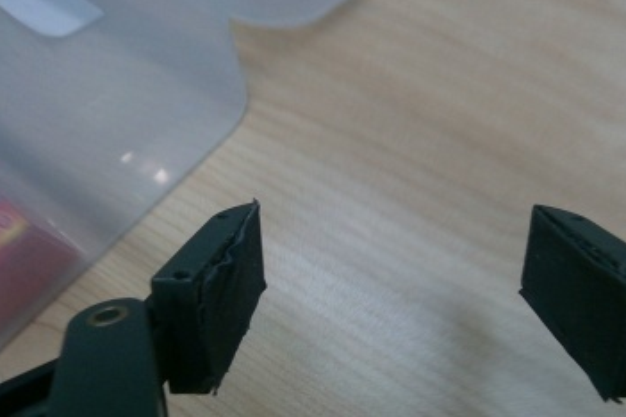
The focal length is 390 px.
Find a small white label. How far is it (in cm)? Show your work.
Location: (54, 11)
Edges: (9, 13), (102, 13)
Apparent size = 102 - 9 = 93 px
Physical size ≈ 4.5 cm
Distance from the camera = focal length * physical size / apparent size = 390 * 4.5 / 93 = 18.9 cm
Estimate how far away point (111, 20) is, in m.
0.194
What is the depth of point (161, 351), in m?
0.067
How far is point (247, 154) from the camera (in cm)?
15.9
